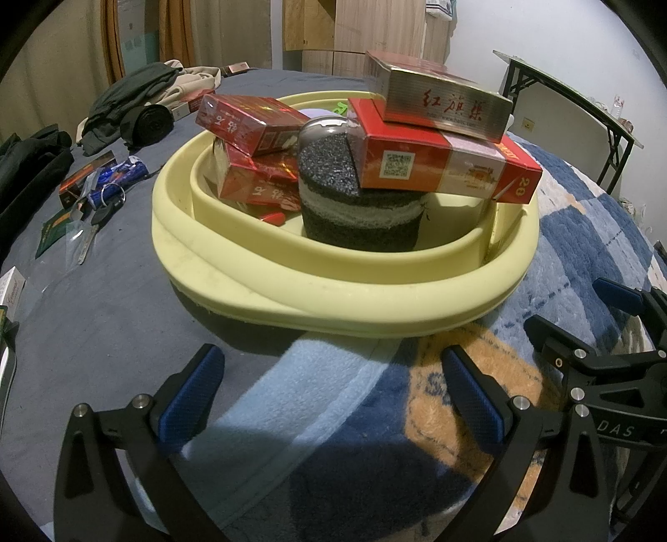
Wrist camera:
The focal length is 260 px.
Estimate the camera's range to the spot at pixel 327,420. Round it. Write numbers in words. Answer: Eight centimetres.
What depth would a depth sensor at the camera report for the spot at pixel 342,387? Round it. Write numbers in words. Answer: Nine centimetres.
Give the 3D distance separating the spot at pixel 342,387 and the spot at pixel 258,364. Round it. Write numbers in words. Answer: Four centimetres.
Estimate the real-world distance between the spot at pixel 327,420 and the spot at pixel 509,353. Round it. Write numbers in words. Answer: Nine centimetres.
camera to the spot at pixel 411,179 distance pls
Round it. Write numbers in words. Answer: Nine centimetres.
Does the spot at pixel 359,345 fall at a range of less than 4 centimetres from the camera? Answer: No.
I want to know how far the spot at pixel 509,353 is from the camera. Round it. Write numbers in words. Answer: Ten centimetres.
